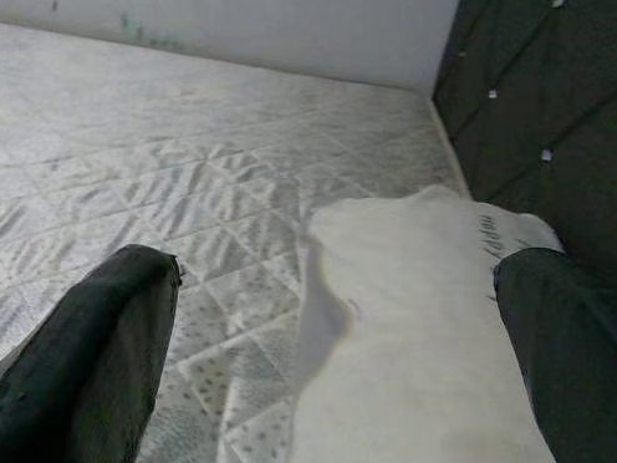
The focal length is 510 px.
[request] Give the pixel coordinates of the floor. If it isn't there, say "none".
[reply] none
[request] Estimate the camera's range to point (95,234). I need it in inches. Reply in plain English.
[reply] The estimated depth of point (95,234) from the camera is 27.6 inches.
[request] How far back from the lens is point (251,247)? I need it in inches. Reply in plain English.
[reply] The camera sees point (251,247) at a depth of 28.9 inches.
[request] Find a pillow. Give the pixel, then the depth in inches. If it isn't there, say "none".
[reply] (424,375), 15.3 inches
